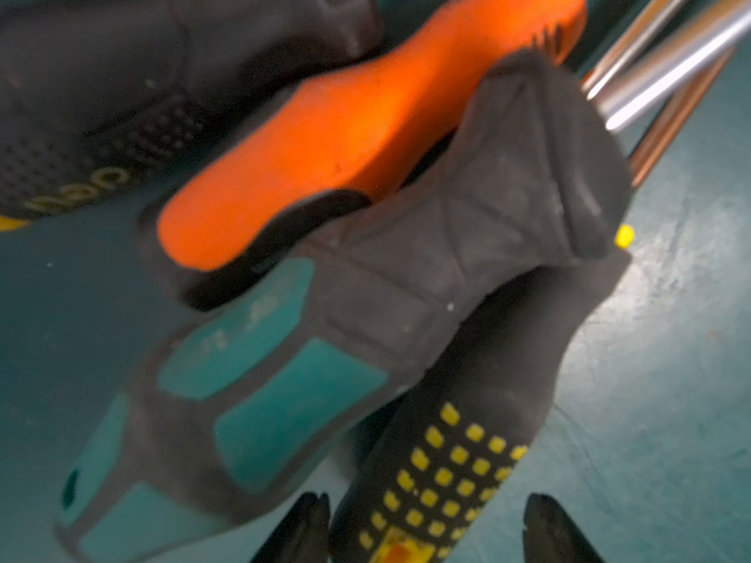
Prompt: Moving sideways, through which edge could the black-and-yellow screwdriver near (61, 105) leave the frame after the shorter trip: right or left?
1: right
2: left
Response: 2

Prompt: To wedge a folded napkin into the gap between the black-and-yellow screwdriver near (61, 105) and the orange screwdriver near (340, 145), which side of the orange screwdriver near (340, 145) should it go against, from the camera's view: left or right?
1: left
2: right
Response: 1

